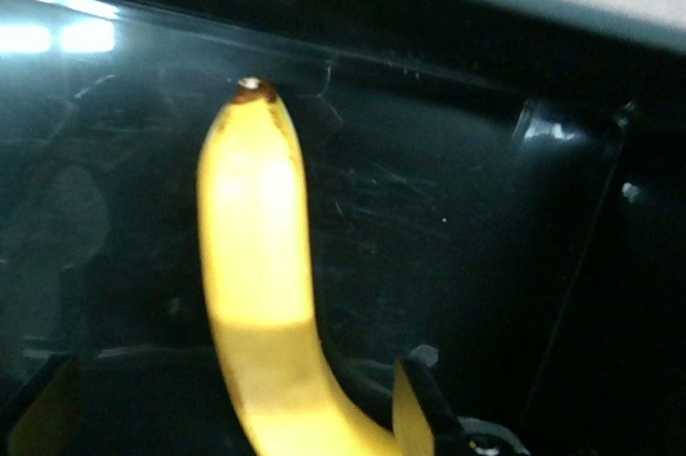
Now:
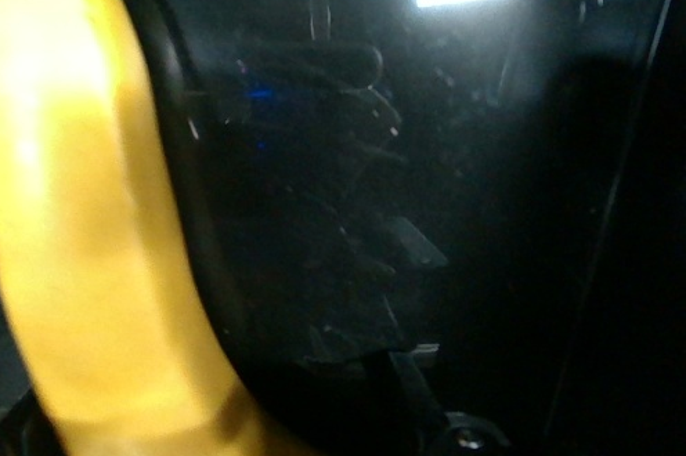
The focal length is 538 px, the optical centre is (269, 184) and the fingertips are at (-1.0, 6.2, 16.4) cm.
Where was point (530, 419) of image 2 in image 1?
[511, 409]
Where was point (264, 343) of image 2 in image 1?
[343, 350]
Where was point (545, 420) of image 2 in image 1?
[521, 411]
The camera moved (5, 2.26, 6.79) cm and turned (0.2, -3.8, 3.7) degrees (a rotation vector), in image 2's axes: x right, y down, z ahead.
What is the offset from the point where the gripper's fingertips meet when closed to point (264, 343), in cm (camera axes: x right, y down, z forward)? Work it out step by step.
In image 1: (343, 350)
Lens distortion: small
With the camera's turn undone = (343, 350) rotated by (-0.2, 3.8, -3.7) degrees = (391, 348)
Disparity in x = 391 - 264 = 127 px
Pixels from centre = 391 - 269 = 122 px
Depth = (focal length · move right - pixels from centre · move ahead) / disparity = (538 · 5 - 122 · 6.79) / 127 = (2690 - 828.38) / 127 = 1861.62 / 127 = 14.7 cm
Right of the camera = (x - centre x) · depth / focal length = (264 - 269) · 14.7 / 538 = -0.1 cm
Down from the camera = (y - centre y) · depth / focal length = (343 - 184) · 14.7 / 538 = 4.3 cm
From the fingertips = (right, down, depth) - fingertips = (-0.1, 4.3, 14.7) - (-1.0, 6.2, 16.4) = (0.9, -1.9, -1.7) cm
Between the fingers? no
